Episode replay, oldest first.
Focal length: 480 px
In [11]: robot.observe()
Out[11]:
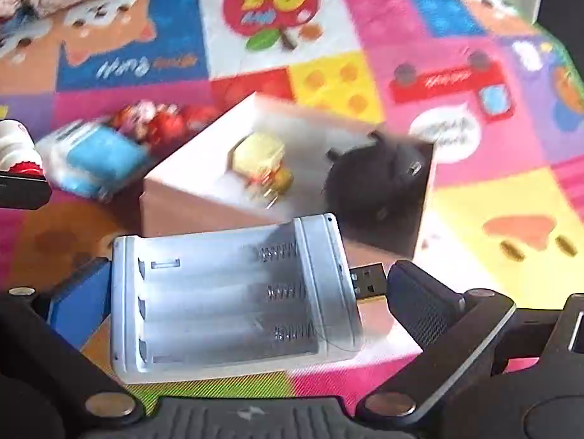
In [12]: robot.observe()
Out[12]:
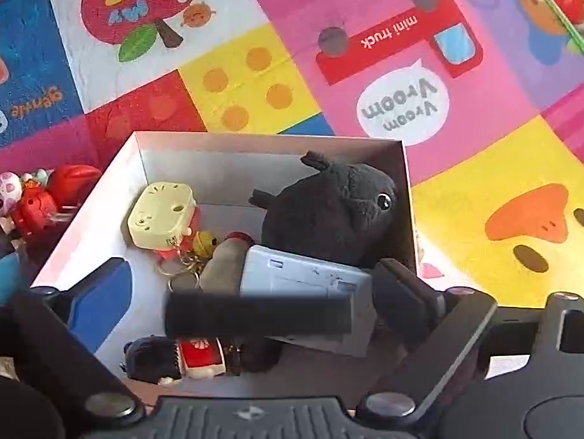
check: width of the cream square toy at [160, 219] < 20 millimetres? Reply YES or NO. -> NO
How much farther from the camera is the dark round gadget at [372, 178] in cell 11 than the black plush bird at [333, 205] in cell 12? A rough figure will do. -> 125 millimetres
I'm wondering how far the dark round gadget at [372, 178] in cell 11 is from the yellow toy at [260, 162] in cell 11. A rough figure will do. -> about 121 millimetres
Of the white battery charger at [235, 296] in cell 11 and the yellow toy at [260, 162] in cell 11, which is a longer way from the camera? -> the yellow toy
